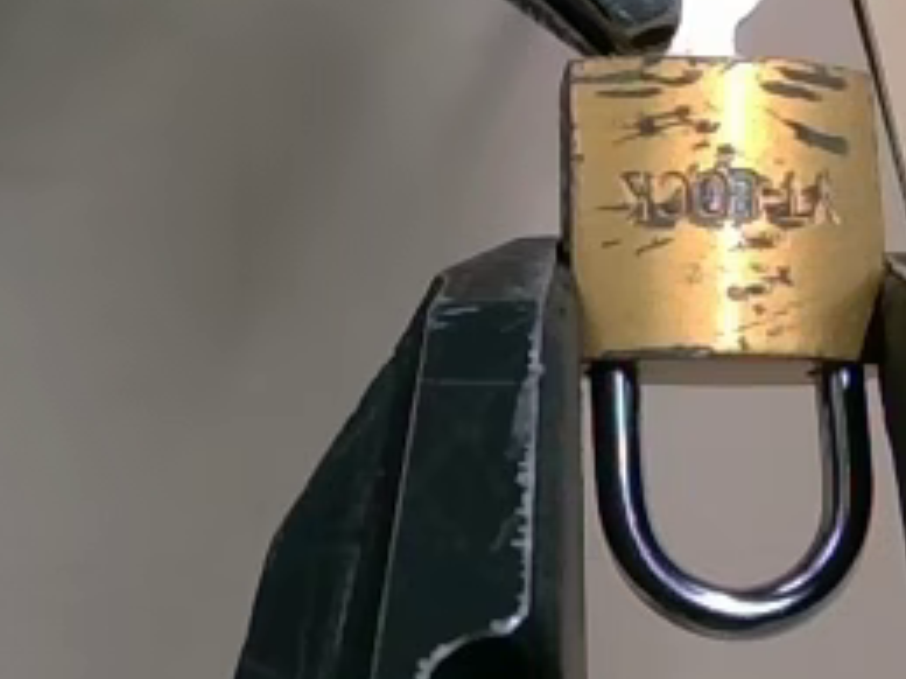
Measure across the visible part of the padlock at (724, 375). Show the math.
Real size ≈ 4.5 cm
Endpoints: (724, 61), (724, 631)
Size in pixels = 631 - 61 = 570 px
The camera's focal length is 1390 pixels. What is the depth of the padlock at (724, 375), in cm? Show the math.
Distance = focal length × real size / size in pixels = 1390 × 4.5 / 570 = 11.0 cm
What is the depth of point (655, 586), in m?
0.10
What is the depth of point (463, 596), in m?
0.07
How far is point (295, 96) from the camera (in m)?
0.22
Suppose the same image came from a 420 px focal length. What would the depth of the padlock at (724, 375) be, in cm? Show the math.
Distance = focal length × real size / size in pixels = 420 × 4.5 / 570 = 3.3 cm
